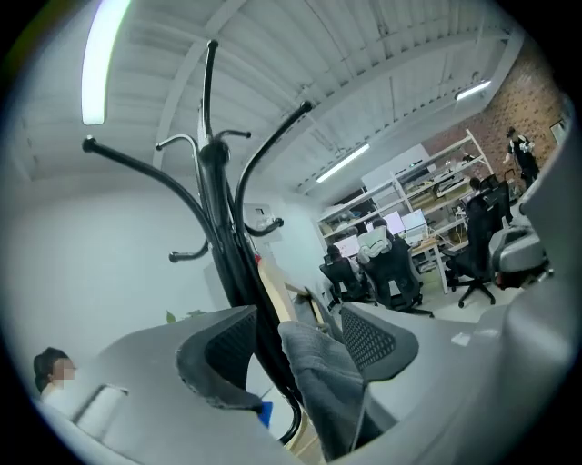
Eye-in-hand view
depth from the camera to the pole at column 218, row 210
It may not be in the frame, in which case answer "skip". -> 0.16 m
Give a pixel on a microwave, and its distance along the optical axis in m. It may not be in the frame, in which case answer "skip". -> skip
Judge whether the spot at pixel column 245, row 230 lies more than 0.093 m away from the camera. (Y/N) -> Y
